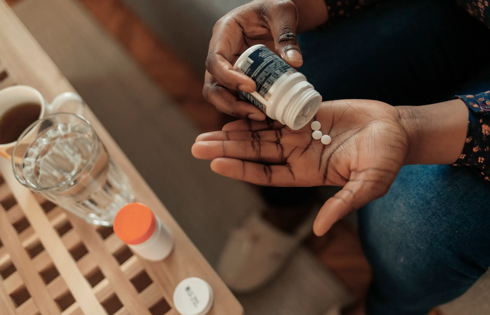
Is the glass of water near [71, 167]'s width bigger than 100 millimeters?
nope

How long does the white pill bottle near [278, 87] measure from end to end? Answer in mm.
77

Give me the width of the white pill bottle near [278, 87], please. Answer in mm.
44

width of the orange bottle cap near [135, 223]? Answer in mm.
34

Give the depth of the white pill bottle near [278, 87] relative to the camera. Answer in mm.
325

